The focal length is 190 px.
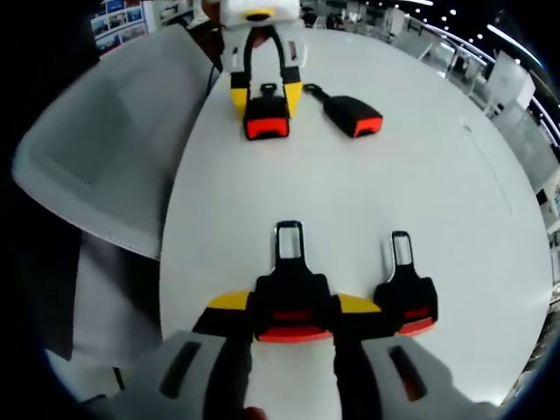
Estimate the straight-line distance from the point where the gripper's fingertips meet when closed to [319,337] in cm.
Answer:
3.6

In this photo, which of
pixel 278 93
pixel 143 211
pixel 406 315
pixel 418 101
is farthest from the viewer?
pixel 418 101

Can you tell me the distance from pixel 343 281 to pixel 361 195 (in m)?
0.083

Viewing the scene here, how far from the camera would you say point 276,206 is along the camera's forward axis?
161 millimetres

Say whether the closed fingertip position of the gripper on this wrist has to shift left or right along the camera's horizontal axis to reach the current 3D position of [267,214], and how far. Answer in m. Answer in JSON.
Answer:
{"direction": "left", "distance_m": 0.020}

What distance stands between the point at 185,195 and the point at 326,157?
152mm

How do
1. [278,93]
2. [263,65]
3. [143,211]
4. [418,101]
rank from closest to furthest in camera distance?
[143,211]
[278,93]
[418,101]
[263,65]

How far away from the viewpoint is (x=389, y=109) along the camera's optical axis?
248mm

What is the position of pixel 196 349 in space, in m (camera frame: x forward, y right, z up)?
(0.050, -0.034, -0.052)

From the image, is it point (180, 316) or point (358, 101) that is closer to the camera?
point (180, 316)

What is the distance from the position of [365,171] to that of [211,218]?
0.526 ft

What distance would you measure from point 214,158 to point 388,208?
0.190 meters

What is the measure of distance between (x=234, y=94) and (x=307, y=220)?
17.2 cm

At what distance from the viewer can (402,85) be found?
32.5 centimetres

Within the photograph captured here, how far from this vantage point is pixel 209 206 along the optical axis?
0.161 m

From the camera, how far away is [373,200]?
16.4cm

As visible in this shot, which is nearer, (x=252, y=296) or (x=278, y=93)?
(x=252, y=296)

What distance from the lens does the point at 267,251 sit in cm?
14.3

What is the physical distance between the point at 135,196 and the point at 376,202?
237 millimetres

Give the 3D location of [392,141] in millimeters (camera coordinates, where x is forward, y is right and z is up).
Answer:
(206, 142, 98)

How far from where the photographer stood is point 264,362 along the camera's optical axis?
0.103 meters

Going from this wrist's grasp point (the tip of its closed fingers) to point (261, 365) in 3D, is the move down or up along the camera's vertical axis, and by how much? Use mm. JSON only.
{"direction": "down", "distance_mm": 50}

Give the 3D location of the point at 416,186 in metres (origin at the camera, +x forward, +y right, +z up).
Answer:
(0.172, 0.149, 0.031)

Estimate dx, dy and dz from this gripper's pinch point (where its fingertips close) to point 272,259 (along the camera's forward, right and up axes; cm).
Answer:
(1.5, -1.5, 2.7)

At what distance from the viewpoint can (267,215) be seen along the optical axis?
0.157m

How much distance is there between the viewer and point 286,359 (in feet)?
0.343

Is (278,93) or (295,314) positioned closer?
(295,314)
